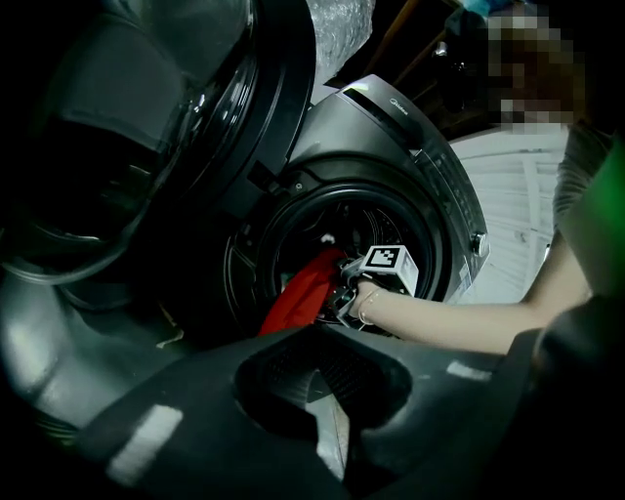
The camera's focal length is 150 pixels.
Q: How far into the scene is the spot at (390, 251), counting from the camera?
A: 23.8 cm.
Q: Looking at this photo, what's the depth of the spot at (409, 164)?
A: 21.5 cm.
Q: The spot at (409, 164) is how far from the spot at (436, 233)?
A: 15.1 cm.
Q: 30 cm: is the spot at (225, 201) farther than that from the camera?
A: No.
